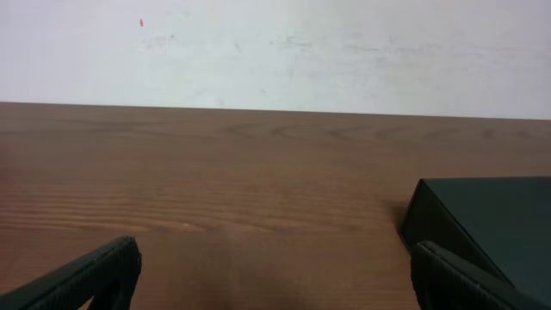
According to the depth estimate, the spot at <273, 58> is 0.552 metres from the camera.
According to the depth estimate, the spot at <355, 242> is 0.316 metres from the camera.
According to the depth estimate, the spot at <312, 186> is 0.397 metres from the camera.
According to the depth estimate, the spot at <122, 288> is 0.086 metres from the camera.
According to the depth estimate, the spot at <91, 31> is 0.512 metres from the camera.
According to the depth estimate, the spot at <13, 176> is 0.377 metres from the camera.
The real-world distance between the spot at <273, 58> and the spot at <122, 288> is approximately 0.522 metres.
